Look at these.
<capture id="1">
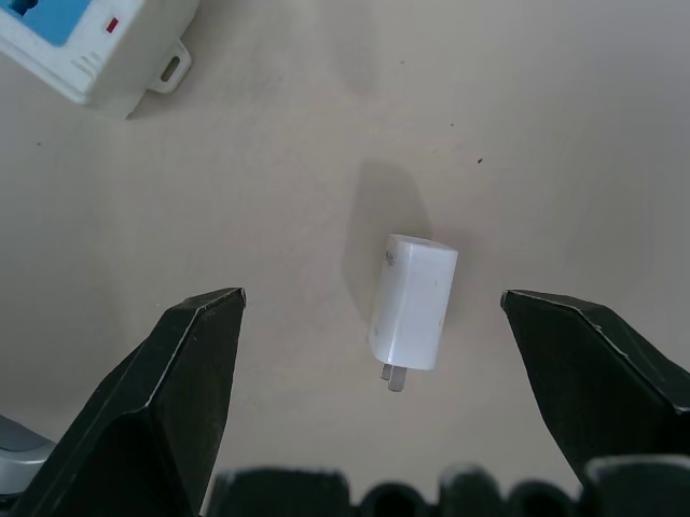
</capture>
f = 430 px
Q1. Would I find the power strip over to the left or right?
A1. left

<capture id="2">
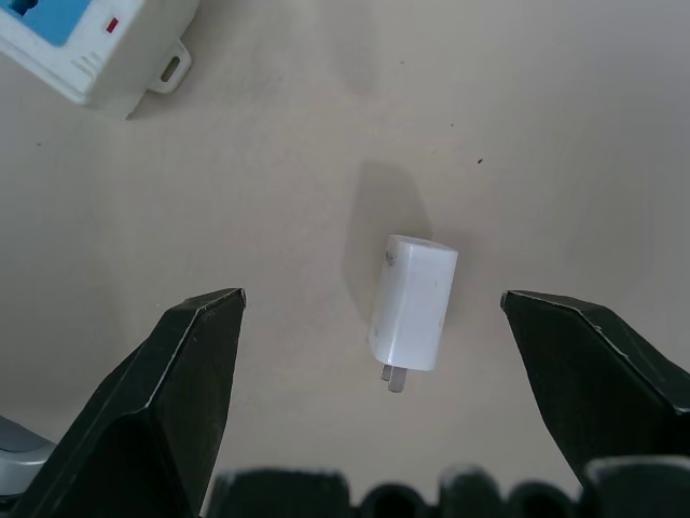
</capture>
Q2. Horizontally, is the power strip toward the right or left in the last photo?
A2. left

